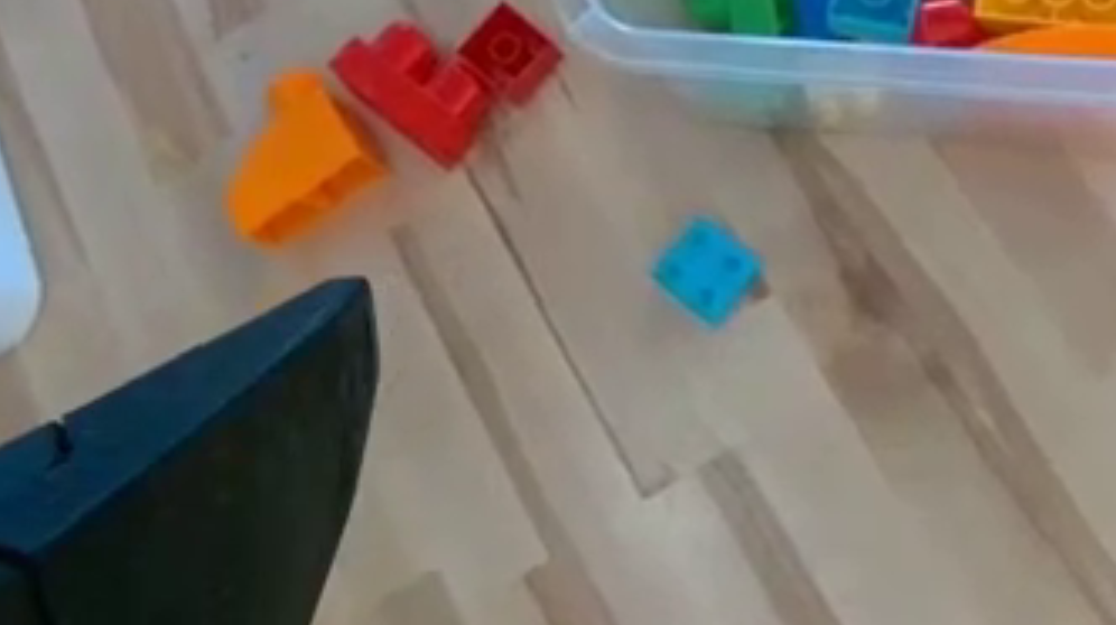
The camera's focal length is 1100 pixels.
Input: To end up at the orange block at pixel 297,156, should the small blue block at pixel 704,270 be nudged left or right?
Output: Left.
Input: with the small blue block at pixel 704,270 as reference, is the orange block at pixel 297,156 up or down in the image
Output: Up.
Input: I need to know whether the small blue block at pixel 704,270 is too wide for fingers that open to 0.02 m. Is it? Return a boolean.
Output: True
